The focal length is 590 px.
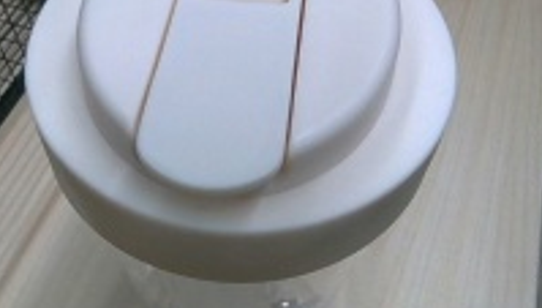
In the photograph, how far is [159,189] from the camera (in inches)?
3.77

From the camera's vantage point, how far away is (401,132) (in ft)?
0.343

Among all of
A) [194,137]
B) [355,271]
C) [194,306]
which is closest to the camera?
[194,137]

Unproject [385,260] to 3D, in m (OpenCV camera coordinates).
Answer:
(0.050, 0.047, 0.272)

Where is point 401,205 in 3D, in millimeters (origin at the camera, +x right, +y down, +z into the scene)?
(23, 9, 111)

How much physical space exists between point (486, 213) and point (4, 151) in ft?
0.780

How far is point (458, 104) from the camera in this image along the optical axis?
32.0 centimetres

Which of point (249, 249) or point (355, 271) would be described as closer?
point (249, 249)

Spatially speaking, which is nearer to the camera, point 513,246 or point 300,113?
point 300,113

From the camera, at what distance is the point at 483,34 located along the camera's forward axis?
348mm

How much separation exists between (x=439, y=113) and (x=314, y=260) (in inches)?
1.34

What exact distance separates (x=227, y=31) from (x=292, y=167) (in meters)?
0.028

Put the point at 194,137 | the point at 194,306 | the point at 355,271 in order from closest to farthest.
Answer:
the point at 194,137, the point at 194,306, the point at 355,271

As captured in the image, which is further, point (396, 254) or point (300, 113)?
point (396, 254)

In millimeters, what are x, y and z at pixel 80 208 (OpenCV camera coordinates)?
(-36, 10, 110)

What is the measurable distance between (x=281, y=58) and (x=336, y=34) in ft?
0.037

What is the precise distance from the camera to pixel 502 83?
1.082 ft

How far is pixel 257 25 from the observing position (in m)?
0.104

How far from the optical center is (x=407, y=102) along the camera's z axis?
0.108 m

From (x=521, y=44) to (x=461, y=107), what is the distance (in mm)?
61

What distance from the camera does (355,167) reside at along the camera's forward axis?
0.100 m

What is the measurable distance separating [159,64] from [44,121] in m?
0.024

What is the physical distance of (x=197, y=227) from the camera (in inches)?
3.69
